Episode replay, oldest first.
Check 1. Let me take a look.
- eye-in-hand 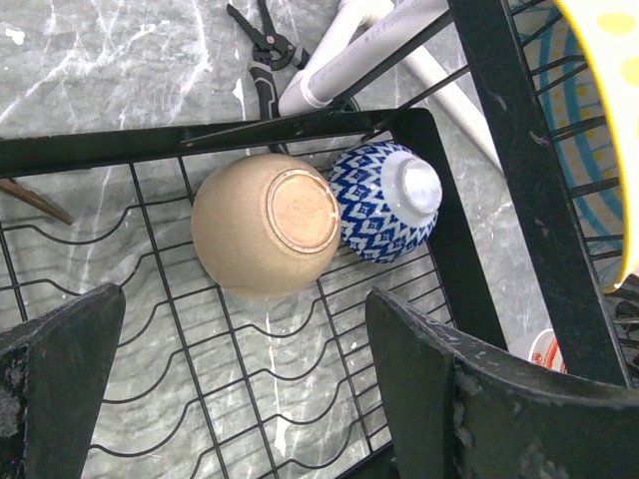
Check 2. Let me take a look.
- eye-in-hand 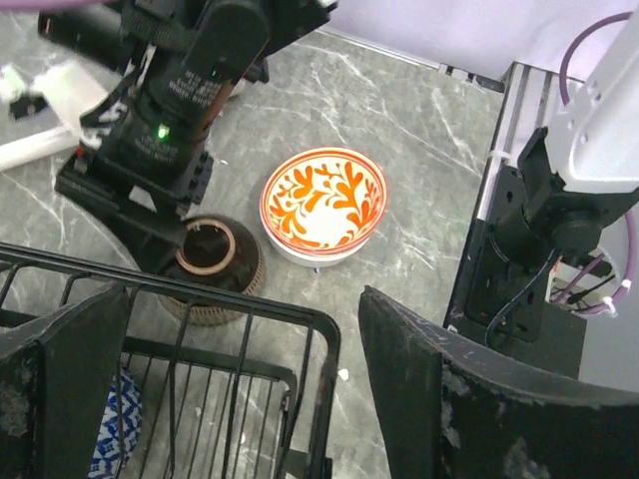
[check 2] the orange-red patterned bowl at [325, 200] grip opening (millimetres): 120
